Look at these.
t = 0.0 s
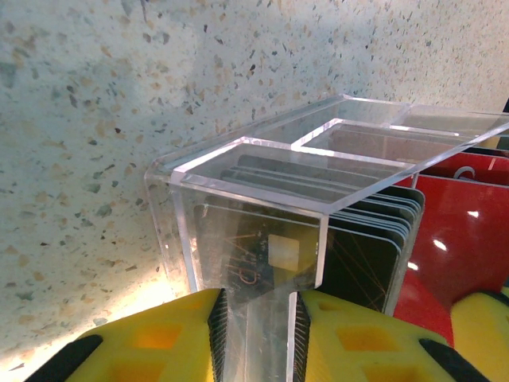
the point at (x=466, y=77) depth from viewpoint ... 10.5 inches
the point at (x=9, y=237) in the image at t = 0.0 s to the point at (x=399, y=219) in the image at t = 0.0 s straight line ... 3.5 inches
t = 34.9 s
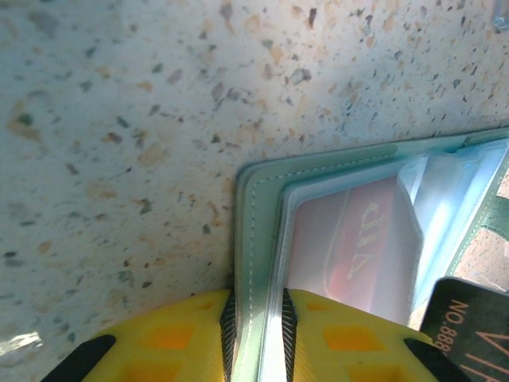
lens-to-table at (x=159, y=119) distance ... 2.3 inches
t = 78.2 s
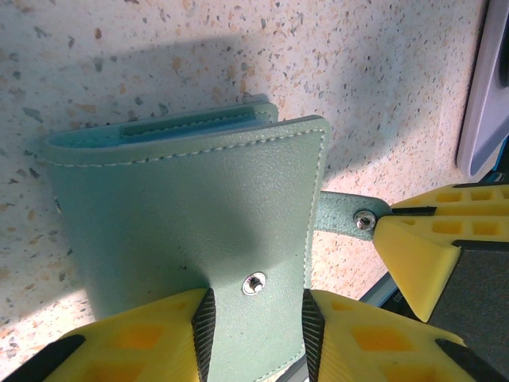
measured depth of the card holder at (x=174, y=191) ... 3.0 inches
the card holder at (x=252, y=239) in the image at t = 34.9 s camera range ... 3.2 inches
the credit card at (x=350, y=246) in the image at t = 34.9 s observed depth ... 4.1 inches
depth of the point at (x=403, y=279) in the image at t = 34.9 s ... 5.3 inches
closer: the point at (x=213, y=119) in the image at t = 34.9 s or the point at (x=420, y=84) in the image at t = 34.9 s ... the point at (x=213, y=119) in the image at t = 34.9 s
